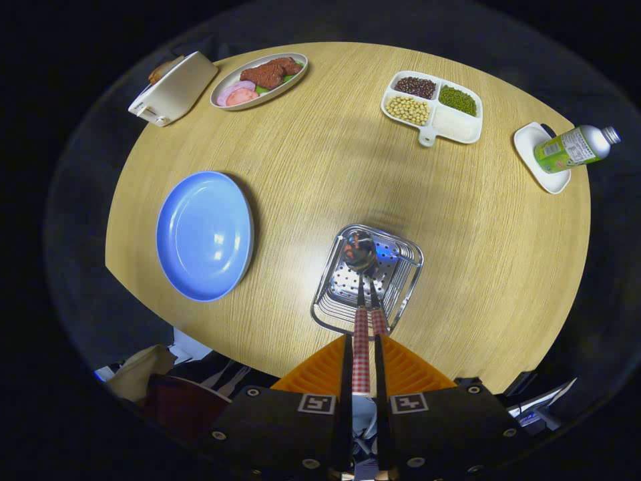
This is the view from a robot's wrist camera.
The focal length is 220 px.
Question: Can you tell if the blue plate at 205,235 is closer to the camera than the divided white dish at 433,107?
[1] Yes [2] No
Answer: [2]

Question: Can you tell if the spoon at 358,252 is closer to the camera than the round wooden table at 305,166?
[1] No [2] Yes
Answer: [2]

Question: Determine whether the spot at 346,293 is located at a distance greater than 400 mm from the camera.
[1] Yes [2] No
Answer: [2]

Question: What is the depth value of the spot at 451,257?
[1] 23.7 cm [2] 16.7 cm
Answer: [1]

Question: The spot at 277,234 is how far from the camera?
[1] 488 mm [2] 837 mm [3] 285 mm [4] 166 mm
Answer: [3]

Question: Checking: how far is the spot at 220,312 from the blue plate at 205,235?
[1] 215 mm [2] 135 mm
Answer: [2]

